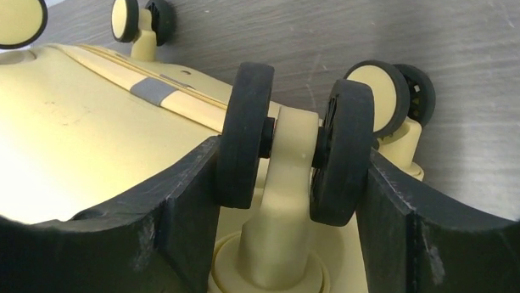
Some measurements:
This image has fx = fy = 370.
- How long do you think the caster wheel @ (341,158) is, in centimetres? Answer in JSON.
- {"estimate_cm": 4.9}
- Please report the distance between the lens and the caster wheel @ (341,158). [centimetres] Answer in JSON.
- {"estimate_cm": 11.6}
